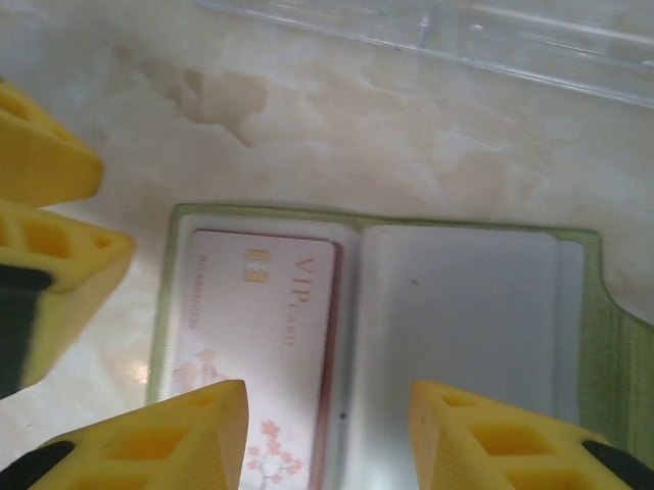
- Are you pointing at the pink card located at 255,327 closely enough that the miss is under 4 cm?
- Yes
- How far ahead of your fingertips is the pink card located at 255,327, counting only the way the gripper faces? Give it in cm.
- About 4.8 cm.
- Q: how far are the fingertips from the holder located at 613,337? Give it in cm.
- About 10.5 cm straight-line.
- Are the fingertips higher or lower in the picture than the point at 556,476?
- The fingertips are higher in the picture.
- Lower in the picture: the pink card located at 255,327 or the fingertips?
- The fingertips are lower in the picture.
